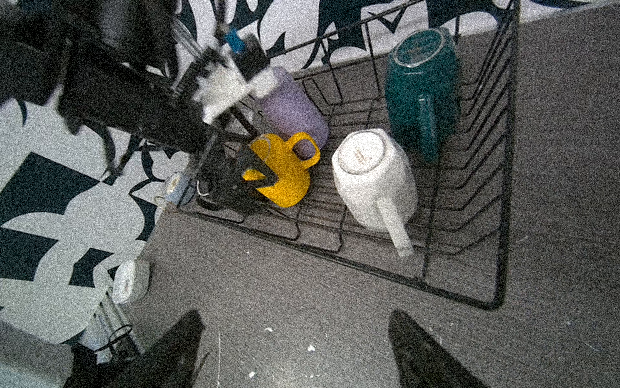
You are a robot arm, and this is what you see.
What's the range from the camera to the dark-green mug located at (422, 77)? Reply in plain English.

21.9 centimeters, roughly.

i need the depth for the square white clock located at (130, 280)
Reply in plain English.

It's roughly 53.7 centimeters from the lens.

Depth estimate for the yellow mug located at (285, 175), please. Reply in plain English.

Close to 31.5 centimeters.

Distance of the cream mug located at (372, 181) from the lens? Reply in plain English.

The cream mug located at (372, 181) sits about 20.0 centimeters away.

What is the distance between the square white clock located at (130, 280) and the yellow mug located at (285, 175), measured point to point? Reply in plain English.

Straight line: 50.5 centimeters.

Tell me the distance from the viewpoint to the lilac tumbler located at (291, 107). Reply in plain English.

It's about 32.5 centimeters away.

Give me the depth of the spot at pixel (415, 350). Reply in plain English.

Its depth is about 7.3 centimeters.

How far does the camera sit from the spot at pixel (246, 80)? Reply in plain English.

Roughly 22.9 centimeters from the viewpoint.

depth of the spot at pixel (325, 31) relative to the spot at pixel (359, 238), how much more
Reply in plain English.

By about 18.5 centimeters.

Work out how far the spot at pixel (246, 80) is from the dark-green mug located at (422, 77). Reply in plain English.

Looks like 18.1 centimeters.

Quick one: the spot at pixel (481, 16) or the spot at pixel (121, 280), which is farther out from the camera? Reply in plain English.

The spot at pixel (121, 280) is more distant.

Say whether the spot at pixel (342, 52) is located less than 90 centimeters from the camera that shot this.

yes

